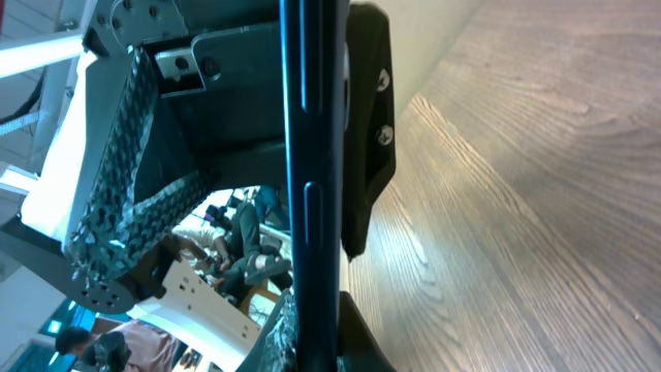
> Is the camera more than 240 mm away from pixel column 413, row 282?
yes
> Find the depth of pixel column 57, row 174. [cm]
roughly 26.9 cm
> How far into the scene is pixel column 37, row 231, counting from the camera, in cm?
roughly 29.3 cm
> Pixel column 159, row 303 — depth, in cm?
roughly 35.0 cm
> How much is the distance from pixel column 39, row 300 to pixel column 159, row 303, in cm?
roughly 499.8 cm
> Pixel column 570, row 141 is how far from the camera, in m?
roughly 0.380 m
